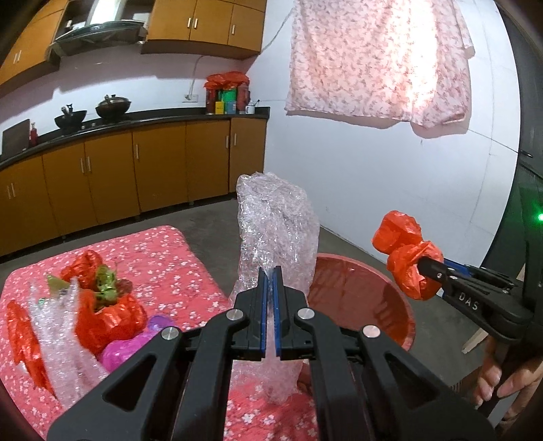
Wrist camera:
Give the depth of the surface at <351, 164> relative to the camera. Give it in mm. 1222 mm
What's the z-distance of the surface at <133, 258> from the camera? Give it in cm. 34.2 cm
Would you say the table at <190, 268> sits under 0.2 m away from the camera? No
